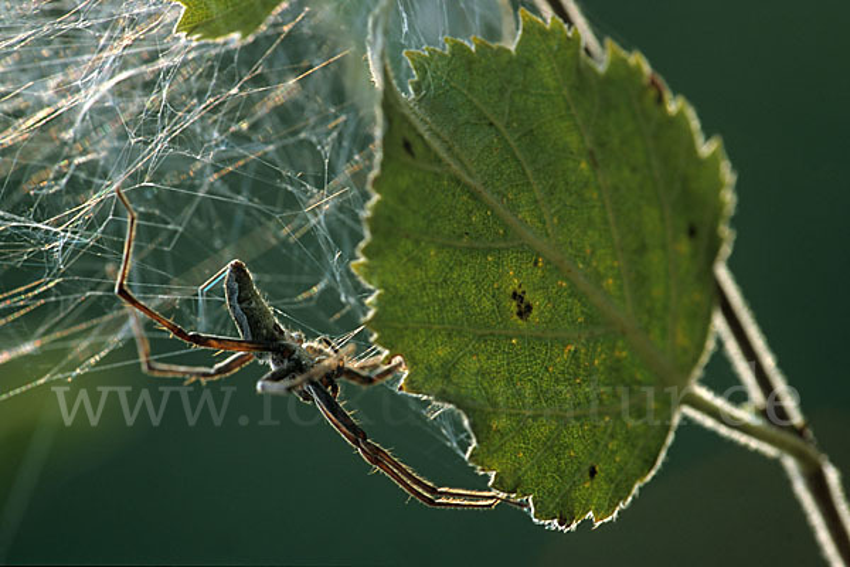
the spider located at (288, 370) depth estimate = 11.5cm
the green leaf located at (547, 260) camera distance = 8.4cm
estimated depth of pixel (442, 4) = 13.2cm
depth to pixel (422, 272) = 8.4cm
